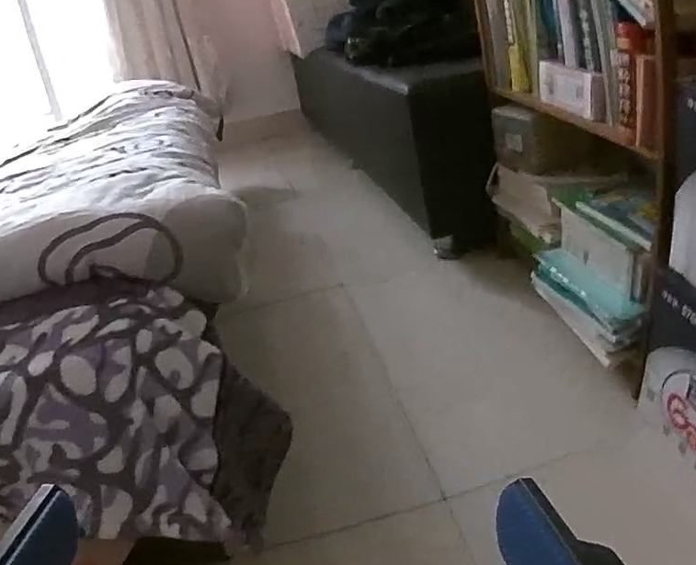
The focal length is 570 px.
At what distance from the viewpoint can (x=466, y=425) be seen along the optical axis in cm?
78.0

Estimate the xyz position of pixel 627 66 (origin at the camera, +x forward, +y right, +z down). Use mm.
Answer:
(593, 341, -266)

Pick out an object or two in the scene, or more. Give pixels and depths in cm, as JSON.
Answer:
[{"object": "bookshelf", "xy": [557, 7], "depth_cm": 76.8}]

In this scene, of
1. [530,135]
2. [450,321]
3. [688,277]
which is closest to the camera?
[688,277]

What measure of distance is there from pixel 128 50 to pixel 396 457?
2.003 m

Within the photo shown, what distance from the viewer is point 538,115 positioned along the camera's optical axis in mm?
888

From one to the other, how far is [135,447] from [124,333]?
0.102m

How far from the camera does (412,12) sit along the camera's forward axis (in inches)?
50.53

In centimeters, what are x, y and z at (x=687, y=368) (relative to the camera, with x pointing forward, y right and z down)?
(59.7, 41.7, 9.3)

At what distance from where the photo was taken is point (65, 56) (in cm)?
210.0

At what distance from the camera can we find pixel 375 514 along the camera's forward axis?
67.0 centimetres

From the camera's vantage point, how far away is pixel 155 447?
0.447 metres

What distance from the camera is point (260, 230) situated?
59.90 inches

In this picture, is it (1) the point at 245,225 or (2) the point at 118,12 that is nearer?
(1) the point at 245,225

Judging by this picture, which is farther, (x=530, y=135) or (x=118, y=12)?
(x=118, y=12)

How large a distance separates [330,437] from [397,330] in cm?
27.5

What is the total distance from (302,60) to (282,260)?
0.997 meters

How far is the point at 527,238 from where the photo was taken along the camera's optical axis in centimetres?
102.5
